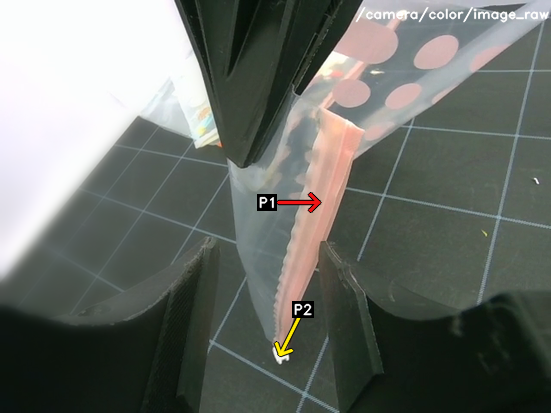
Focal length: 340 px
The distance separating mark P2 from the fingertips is 19.3 centimeters.
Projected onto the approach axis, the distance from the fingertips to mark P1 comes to 1.0 centimeters.
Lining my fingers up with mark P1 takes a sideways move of 2.1 centimeters to the right.
